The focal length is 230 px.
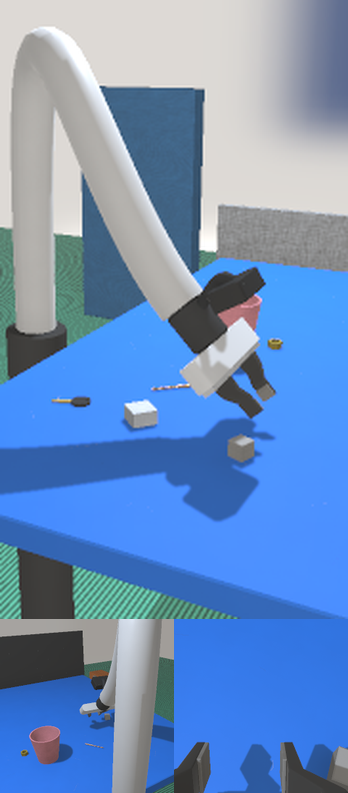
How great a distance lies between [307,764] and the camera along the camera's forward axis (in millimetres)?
151

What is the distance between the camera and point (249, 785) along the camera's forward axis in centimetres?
14.9

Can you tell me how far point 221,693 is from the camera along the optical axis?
0.18m

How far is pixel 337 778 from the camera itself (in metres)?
0.13

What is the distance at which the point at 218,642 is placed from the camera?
0.653ft

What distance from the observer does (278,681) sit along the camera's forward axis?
178 mm

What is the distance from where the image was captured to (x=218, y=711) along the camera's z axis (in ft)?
0.56
